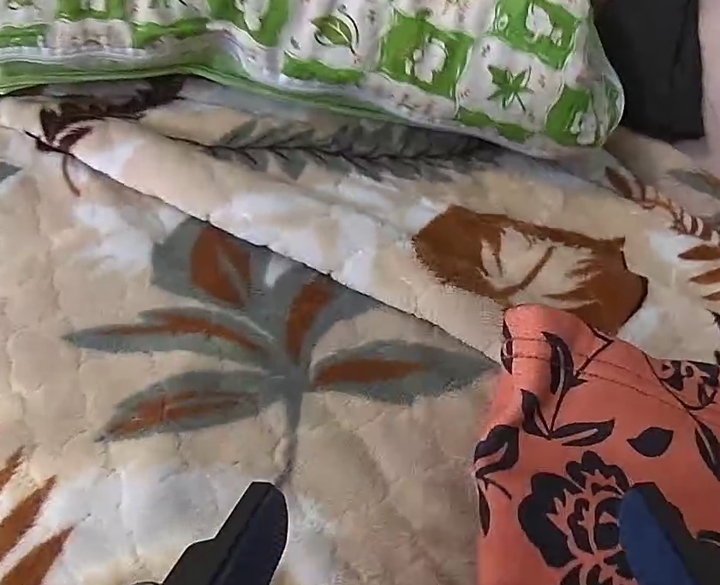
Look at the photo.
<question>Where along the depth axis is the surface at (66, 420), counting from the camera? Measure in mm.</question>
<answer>174 mm.</answer>
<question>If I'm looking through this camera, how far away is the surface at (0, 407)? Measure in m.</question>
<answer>0.172 m.</answer>
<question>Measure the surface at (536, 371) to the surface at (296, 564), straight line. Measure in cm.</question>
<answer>10.6 cm.</answer>
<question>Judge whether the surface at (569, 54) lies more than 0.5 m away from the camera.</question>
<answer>No.</answer>
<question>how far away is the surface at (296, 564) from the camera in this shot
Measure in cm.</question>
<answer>15.3 cm.</answer>
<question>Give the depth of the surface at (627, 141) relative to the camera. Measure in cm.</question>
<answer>34.9 cm.</answer>
